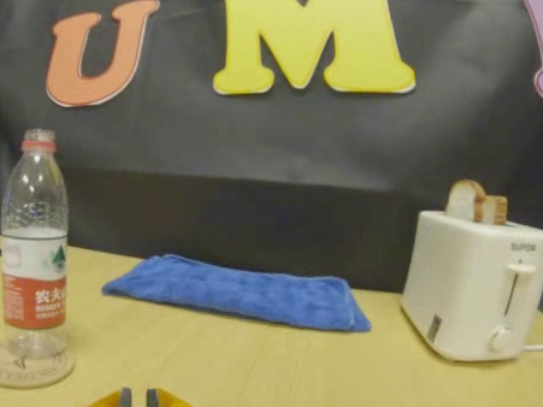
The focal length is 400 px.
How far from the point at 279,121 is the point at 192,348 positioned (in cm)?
49.9

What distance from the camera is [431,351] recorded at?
1.345 feet

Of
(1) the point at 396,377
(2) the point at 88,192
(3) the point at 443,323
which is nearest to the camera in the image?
(1) the point at 396,377

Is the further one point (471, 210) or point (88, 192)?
point (88, 192)

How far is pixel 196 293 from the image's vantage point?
0.497 meters

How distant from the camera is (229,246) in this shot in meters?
0.762

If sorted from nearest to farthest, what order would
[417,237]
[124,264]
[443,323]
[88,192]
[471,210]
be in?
[443,323] → [471,210] → [417,237] → [124,264] → [88,192]

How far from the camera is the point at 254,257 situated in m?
0.745

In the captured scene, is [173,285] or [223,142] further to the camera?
[223,142]

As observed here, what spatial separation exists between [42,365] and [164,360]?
0.111 meters

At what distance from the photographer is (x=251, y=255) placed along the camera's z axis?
0.749 meters

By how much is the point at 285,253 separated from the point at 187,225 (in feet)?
0.696

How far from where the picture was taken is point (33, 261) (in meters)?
0.267

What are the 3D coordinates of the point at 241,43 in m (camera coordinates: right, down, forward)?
(-0.036, -0.362, 0.742)

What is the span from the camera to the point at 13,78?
972mm

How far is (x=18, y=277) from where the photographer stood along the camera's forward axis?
26.3cm

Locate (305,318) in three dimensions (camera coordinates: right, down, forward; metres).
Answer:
(0.048, 0.157, 0.476)

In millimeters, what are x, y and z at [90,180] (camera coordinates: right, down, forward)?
(-419, -72, 863)

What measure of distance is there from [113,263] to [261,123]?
41.0 centimetres

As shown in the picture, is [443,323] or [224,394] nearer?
[224,394]

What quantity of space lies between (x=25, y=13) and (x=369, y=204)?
47.13 inches

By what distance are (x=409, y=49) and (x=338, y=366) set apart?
1.893 feet

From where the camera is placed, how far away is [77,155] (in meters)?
0.881
